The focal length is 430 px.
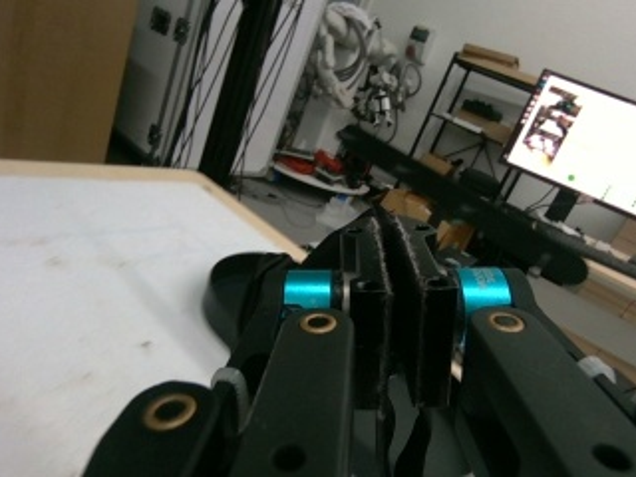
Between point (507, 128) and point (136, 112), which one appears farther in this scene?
point (507, 128)

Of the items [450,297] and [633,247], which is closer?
[450,297]

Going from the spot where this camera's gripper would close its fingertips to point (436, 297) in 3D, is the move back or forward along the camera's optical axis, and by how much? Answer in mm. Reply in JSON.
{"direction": "back", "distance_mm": 35}

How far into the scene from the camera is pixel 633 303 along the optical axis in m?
2.10

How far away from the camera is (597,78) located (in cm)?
261.7

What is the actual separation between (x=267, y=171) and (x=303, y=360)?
114.88 inches

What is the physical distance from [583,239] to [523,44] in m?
1.98

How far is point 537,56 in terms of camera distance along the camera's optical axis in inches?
111.38

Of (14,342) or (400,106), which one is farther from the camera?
(400,106)

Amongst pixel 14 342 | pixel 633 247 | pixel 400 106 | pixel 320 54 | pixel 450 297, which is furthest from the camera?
pixel 400 106

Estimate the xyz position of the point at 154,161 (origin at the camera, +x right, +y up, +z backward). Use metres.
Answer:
(-0.793, 0.372, -2.137)

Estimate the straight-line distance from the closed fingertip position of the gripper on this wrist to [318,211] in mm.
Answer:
2750

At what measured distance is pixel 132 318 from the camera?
36.1 centimetres

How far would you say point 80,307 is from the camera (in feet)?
1.16

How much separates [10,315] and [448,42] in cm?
350.0

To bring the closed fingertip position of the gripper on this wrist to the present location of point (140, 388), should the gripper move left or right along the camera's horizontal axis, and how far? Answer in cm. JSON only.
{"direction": "left", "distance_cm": 13.6}

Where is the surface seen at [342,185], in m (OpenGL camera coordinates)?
(0.183, 0.376, -3.092)

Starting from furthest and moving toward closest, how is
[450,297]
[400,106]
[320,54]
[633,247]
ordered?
1. [400,106]
2. [320,54]
3. [633,247]
4. [450,297]

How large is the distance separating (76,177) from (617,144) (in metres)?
1.65

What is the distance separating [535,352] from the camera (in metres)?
0.06

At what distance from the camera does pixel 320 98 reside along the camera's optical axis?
117.82 inches

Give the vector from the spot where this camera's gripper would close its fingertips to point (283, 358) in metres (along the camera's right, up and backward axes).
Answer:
(-0.019, -0.011, 0.050)

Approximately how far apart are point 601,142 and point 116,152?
86.55 inches

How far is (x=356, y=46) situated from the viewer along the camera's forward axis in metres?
2.86

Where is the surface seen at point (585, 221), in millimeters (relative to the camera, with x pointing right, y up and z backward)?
(1740, 109, -2710)

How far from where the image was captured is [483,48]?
2.84 metres

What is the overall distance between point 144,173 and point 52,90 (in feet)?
3.99
